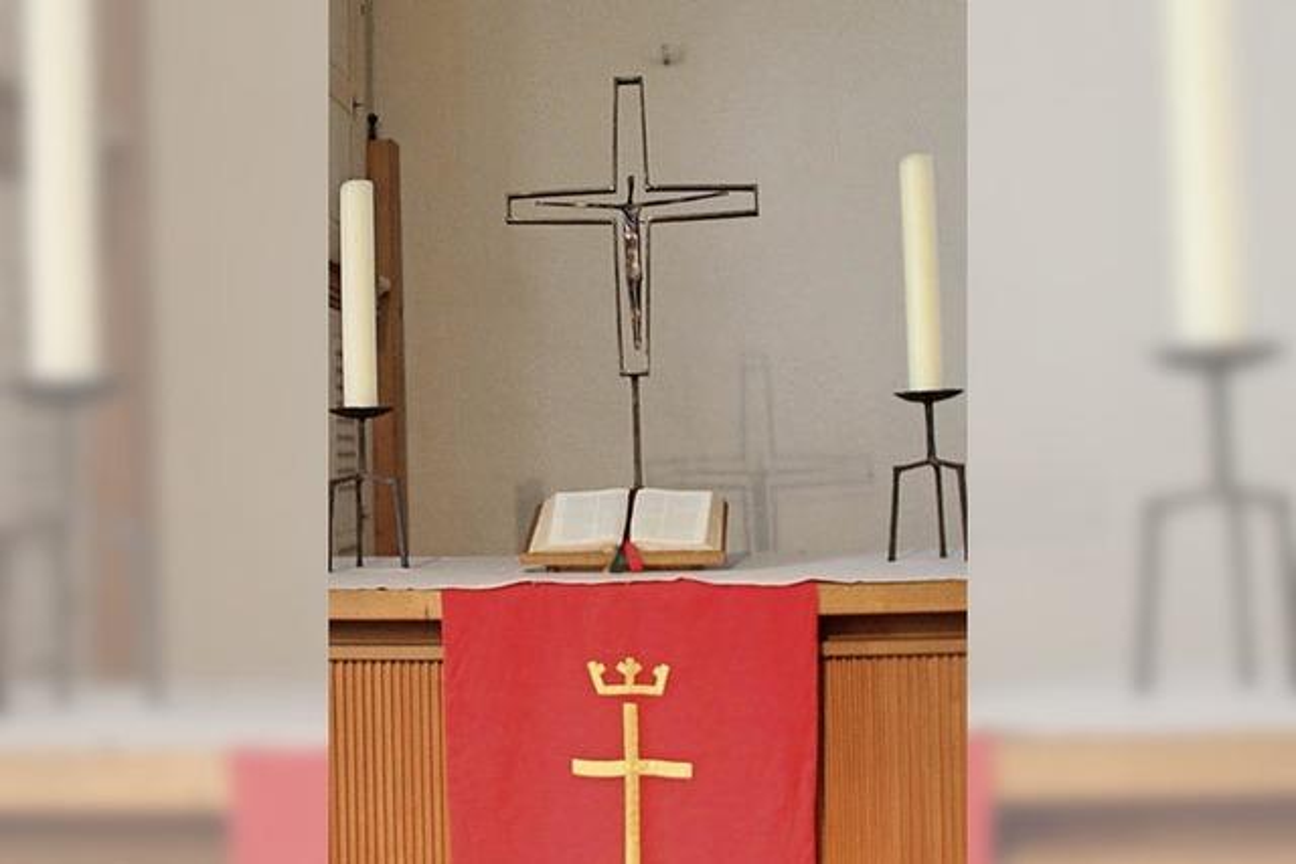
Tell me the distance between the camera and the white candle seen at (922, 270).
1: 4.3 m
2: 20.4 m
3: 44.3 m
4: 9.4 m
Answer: 1
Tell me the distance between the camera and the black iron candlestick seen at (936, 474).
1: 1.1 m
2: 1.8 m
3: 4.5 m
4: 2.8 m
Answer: 3
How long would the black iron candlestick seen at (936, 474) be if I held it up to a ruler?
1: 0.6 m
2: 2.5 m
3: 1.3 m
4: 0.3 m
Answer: 4
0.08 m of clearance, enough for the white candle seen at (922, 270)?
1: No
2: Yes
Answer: 2
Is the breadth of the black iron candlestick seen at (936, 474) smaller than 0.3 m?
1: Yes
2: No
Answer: 1
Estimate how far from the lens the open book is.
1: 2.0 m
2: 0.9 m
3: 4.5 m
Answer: 3
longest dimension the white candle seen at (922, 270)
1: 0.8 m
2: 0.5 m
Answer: 2
